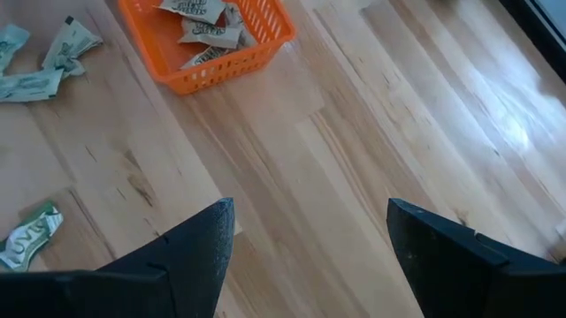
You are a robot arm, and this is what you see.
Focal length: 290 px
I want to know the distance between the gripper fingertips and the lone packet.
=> 21.8 cm
